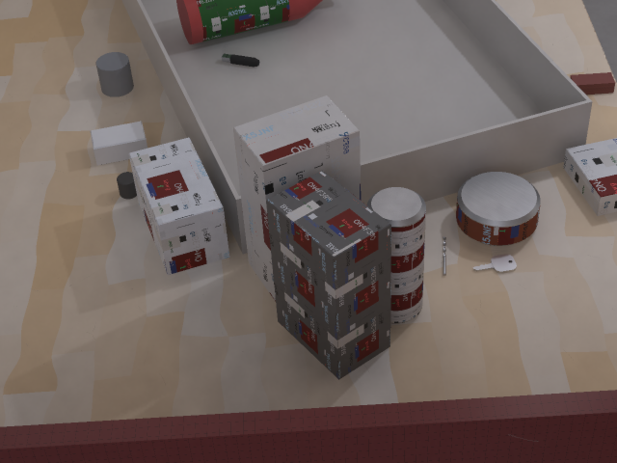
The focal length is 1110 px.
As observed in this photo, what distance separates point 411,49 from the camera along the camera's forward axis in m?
1.399

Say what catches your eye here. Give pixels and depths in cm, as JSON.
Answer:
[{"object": "block", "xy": [595, 83], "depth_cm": 130.9}, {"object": "box", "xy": [331, 272], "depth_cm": 92.8}, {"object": "cylinder", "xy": [126, 185], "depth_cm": 120.3}]

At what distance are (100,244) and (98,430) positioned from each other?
38.9 cm

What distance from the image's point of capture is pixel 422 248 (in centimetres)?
101.3

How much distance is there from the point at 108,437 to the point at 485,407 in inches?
10.78

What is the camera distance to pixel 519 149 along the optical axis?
119.2cm

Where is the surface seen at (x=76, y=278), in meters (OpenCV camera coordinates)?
(-0.236, 0.048, 1.132)

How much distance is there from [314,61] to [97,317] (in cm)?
47.4

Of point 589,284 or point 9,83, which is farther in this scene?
point 9,83

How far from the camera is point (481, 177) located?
45.84 inches

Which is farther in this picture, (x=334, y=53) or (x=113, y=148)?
(x=334, y=53)

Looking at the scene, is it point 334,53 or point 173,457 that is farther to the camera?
point 334,53

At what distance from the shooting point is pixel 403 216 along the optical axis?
3.210ft

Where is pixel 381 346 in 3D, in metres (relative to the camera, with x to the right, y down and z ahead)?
(0.068, 0.107, 1.034)

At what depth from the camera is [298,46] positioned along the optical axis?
141.6 cm

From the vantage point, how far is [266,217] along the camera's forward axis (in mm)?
1019

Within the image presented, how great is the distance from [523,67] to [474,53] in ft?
0.309

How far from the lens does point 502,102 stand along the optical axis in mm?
1310
